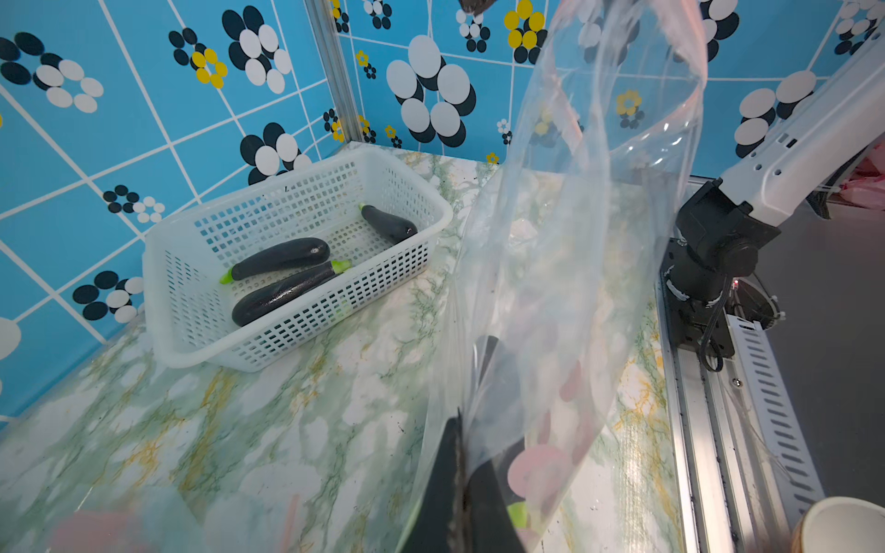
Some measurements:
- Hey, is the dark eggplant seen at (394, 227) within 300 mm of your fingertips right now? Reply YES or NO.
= NO
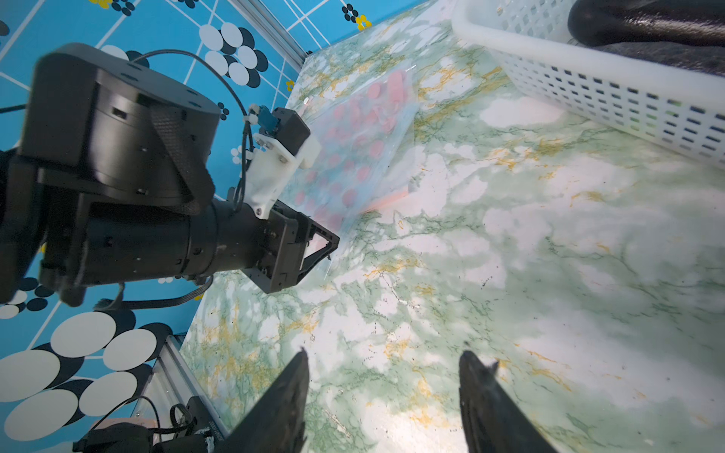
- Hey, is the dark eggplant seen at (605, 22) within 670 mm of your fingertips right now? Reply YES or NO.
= YES
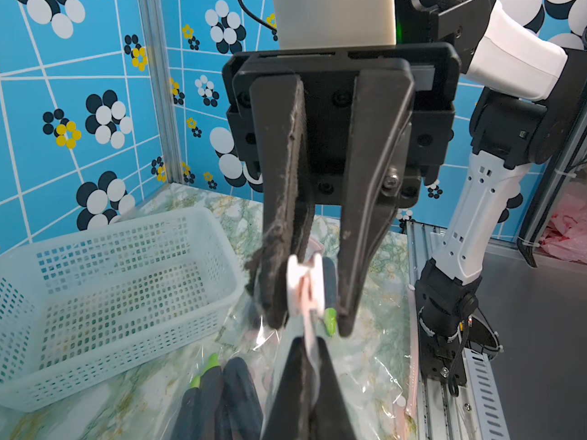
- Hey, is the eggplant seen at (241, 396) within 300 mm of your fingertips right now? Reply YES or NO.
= NO
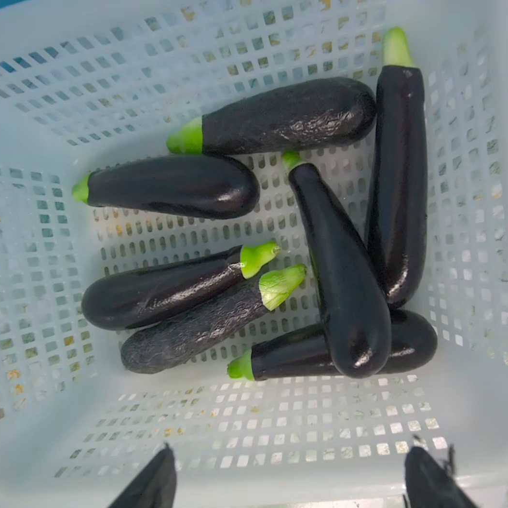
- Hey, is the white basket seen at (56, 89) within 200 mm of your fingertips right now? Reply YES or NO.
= NO
